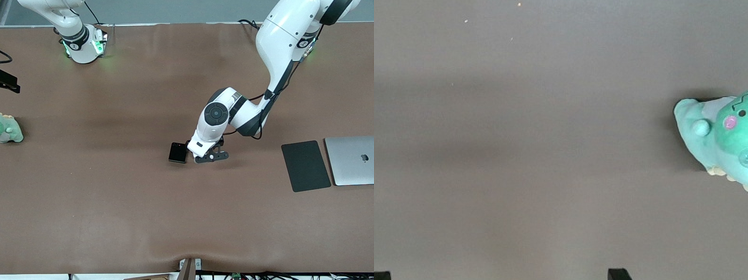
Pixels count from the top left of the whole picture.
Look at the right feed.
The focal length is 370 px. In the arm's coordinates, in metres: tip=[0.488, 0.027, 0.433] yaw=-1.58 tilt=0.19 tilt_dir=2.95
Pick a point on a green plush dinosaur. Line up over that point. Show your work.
Green plush dinosaur: at (745, 138)
Where the gripper would land: (524, 99)
Error right in the image: about 0.261 m
Error up in the image: about -0.017 m
Image right, in the arm's axes = (cos(yaw), sin(yaw)) = (cos(-1.58), sin(-1.58)) = (-0.009, -1.000)
Image up, in the arm's axes = (-sin(yaw), cos(yaw)) = (1.000, -0.009)
Move = error right * image right + error up * image up = 0.261 * (-0.009, -1.000) + (-0.017) * (1.000, -0.009) = (-0.019, -0.261) m
Goal = tip + move = (0.488, 0.027) + (-0.019, -0.261) = (0.469, -0.234) m
Distance to move = sqrt((-0.019)^2 + (-0.261)^2) = 0.262 m
Lined up to begin with (within 0.02 m)? 0.262 >= 0.02, so no
